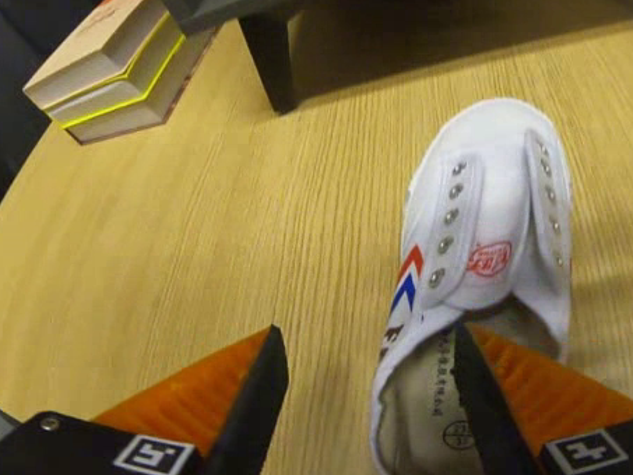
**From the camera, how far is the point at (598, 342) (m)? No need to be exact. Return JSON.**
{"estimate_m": 0.18}

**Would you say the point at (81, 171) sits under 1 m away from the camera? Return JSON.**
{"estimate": true}

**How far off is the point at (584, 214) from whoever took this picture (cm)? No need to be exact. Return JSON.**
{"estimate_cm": 21}

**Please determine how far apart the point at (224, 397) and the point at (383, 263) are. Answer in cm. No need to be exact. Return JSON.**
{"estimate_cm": 16}

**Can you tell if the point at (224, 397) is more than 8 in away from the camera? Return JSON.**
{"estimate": false}

